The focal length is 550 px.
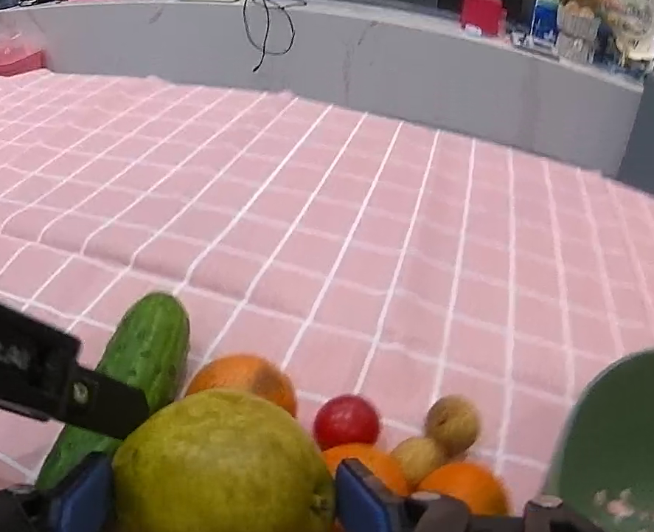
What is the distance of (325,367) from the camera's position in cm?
27.4

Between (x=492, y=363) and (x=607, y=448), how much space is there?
0.311ft

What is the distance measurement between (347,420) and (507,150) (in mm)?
407

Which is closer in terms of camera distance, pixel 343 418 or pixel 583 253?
pixel 343 418

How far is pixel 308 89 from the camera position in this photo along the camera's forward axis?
5.543 ft

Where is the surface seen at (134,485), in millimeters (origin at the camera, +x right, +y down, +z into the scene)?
(-43, 49, 112)

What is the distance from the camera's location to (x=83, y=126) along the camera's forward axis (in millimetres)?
496

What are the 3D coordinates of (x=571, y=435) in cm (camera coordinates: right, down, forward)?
(8.1, 5.1, 16.2)

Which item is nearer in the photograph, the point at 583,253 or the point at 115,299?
the point at 115,299

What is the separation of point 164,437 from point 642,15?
193.6 centimetres

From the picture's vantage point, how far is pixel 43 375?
108mm

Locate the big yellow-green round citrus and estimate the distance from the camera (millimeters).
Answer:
[223, 488], 108 millimeters

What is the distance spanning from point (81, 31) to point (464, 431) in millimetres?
1965

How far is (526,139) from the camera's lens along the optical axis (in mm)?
1610

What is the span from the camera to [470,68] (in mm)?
1544

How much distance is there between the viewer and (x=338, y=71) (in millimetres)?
1642

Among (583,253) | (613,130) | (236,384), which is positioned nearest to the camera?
(236,384)

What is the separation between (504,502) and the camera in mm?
186
